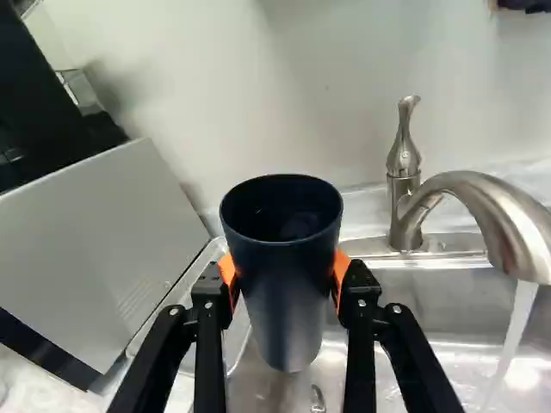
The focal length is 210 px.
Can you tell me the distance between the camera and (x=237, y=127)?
463 millimetres

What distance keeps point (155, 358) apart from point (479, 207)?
24.4cm

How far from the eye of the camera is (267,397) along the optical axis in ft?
1.15

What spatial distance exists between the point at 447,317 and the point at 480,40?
0.47 metres

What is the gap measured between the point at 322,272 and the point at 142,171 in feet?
1.51

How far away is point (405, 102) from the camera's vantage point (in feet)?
0.80

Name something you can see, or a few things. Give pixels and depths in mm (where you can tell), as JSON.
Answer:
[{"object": "faucet", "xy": [482, 193], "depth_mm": 168}, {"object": "dark blue cup", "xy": [289, 323]}, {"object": "tray", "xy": [234, 334], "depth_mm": 347}]

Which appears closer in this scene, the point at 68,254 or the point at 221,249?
the point at 68,254

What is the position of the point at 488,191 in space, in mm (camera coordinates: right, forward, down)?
(169, 165, -19)

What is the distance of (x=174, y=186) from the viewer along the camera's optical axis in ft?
1.63

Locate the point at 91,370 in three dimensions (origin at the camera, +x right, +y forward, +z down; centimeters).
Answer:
(-30.2, 31.4, 24.6)

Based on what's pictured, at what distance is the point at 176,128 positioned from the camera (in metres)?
0.50

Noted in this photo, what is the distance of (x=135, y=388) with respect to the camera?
8.2cm

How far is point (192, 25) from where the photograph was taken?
1.228ft

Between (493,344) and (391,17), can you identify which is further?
(493,344)

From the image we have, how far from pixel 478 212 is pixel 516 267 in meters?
0.05

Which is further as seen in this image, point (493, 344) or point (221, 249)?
point (221, 249)

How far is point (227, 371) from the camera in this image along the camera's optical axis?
0.29 metres
